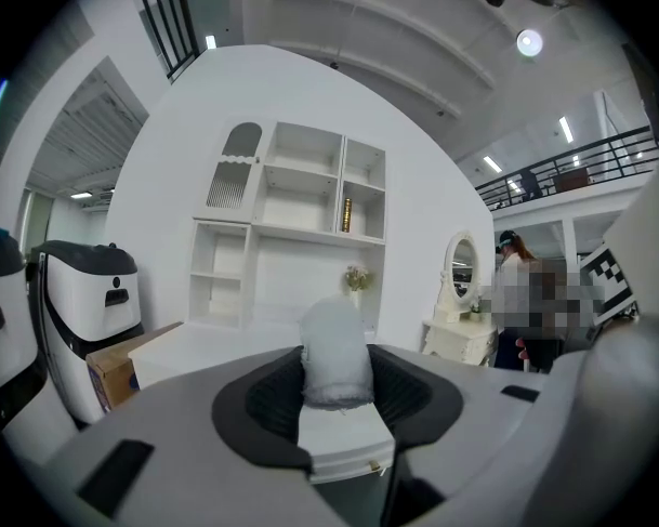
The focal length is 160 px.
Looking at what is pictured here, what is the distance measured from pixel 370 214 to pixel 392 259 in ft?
1.192

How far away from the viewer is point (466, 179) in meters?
1.489

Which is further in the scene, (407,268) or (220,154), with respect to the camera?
(407,268)

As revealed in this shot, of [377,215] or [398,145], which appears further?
[398,145]

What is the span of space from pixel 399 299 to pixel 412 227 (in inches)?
22.78

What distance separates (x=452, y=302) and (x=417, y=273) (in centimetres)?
52.9

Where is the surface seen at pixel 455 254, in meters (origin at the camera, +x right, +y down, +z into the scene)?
(1.247, -0.095, 1.385)

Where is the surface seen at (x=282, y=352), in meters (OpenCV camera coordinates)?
(-0.031, 0.058, 0.097)

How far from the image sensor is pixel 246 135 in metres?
0.703

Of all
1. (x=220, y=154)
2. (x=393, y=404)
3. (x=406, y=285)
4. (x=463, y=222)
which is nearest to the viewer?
(x=393, y=404)

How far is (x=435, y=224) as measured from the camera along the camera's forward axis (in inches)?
50.53

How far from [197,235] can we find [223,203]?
0.195 meters

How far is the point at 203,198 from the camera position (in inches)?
25.57

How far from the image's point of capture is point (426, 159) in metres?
1.311

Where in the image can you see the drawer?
(344, 444)

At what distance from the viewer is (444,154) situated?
1.402 meters

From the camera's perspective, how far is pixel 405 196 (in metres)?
1.203

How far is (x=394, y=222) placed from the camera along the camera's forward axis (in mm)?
1164
